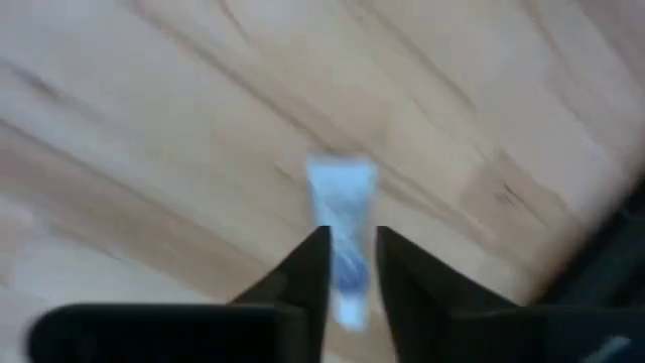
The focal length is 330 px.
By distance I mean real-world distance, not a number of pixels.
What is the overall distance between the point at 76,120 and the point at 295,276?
0.496ft

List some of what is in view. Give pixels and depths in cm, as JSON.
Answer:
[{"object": "white tube", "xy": [343, 216], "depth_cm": 19.4}]

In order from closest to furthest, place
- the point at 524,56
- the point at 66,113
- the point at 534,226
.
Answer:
the point at 66,113 < the point at 524,56 < the point at 534,226

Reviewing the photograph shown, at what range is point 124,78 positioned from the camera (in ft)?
0.51

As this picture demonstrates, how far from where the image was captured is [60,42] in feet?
0.48

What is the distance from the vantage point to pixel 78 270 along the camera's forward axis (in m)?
0.18

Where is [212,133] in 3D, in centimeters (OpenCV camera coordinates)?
(-5.7, -2.6, 16.9)

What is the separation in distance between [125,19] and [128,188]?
0.08 m

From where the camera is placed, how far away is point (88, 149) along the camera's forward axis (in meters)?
0.16

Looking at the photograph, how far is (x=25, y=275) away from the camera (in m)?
0.17

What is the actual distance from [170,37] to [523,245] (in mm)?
250

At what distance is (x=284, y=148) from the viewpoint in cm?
17.8

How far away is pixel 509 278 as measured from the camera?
23.2 cm

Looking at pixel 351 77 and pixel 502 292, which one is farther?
pixel 502 292

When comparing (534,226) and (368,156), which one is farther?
(534,226)

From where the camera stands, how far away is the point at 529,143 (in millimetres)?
205

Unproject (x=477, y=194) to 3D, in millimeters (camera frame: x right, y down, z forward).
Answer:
(98, 7, 208)

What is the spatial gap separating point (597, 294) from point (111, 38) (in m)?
0.34
